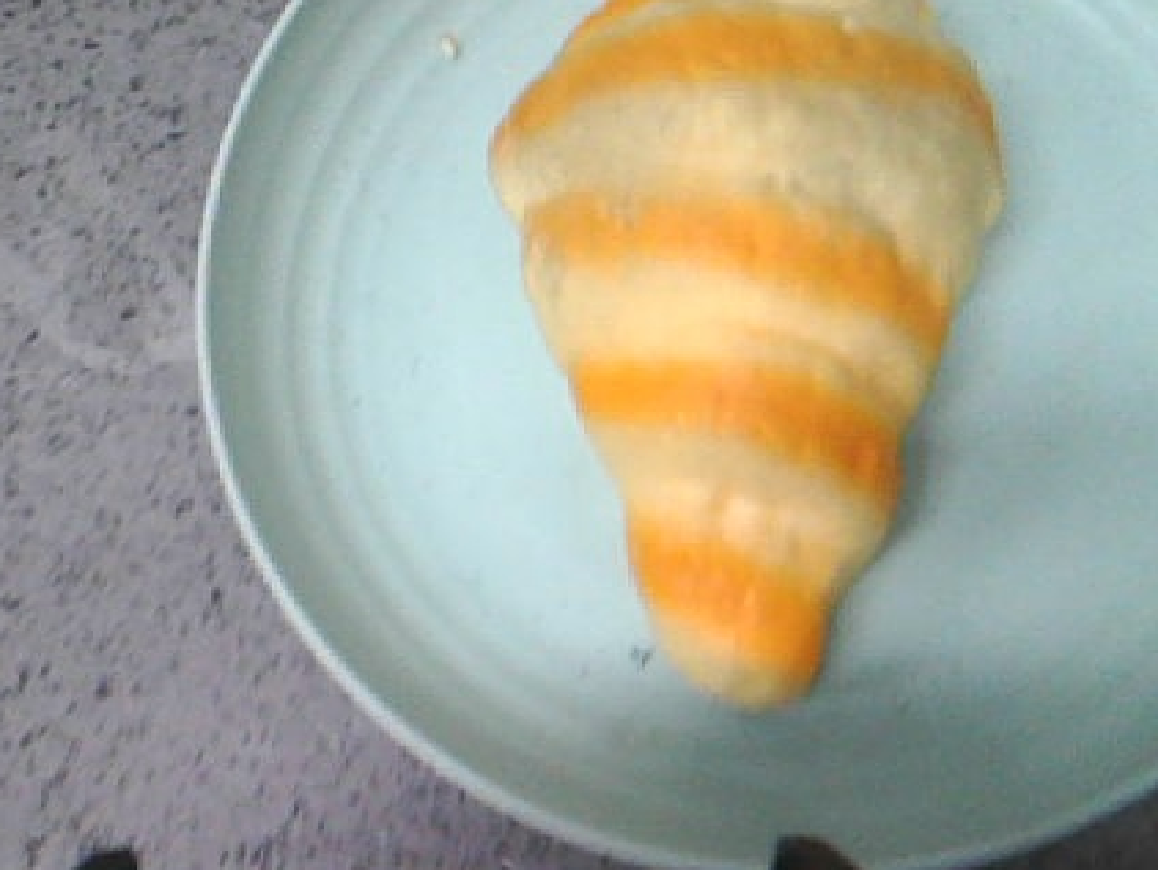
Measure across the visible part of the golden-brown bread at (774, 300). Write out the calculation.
Actual size ≈ 7.5 cm
Edge pixels: (569, 378), (993, 218)
Apparent size = sqrt((993 - 569)^2 + (378 - 218)^2) = 453 px
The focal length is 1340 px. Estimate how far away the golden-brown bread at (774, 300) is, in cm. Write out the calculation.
Depth = focal length * actual size / apparent size = 1340 * 7.5 / 453 = 22.2 cm
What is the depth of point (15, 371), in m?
0.271
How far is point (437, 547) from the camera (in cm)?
24.9
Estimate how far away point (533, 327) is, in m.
0.256
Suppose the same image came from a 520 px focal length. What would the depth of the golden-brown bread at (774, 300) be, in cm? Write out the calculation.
Depth = focal length * actual size / apparent size = 520 * 7.5 / 453 = 8.6 cm
